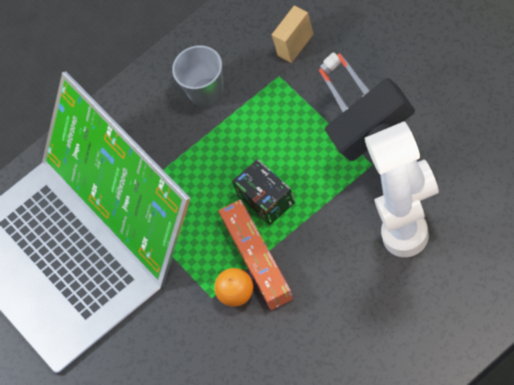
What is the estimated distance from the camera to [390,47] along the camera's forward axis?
345.3cm

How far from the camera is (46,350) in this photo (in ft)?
10.738

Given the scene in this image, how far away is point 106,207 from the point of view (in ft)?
10.952

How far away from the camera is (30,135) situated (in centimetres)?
436.0

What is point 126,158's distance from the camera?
324.4cm

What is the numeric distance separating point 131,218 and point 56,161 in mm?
212

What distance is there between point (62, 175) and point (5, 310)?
0.269 meters

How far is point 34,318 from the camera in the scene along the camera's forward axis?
3305 mm

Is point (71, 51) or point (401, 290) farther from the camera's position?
point (71, 51)

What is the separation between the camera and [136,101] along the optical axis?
137.44 inches

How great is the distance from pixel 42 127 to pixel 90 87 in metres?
0.146

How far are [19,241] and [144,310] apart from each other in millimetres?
271

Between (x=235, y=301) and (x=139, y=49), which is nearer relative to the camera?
(x=235, y=301)

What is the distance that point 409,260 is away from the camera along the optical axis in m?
3.250

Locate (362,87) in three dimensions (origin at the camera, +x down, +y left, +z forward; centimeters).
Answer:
(-18.0, -18.0, 325.3)

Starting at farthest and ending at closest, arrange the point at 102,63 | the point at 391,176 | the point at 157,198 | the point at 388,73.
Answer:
1. the point at 102,63
2. the point at 388,73
3. the point at 157,198
4. the point at 391,176

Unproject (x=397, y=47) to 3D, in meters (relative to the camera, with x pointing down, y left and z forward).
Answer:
(-0.263, -0.255, 3.450)
